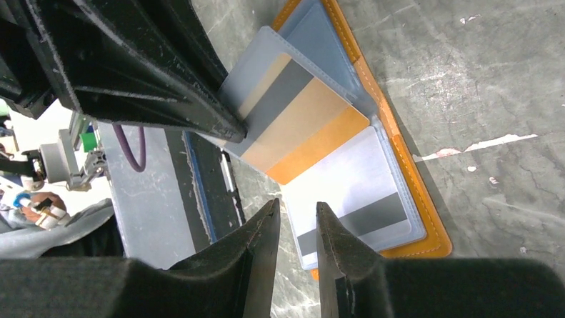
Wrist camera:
Prompt: how much further does the gripper need to advance to be level with the striped card at 301,120
Give it in inches. Use a full sentence.
Response: Moving straight along its axis, the tool tip reaches the level of the striped card at 301,120 after 1.7 inches.

Prompt: Are the gripper and the striped card at 301,120 aligned to within 1.5 inches?
Response: yes

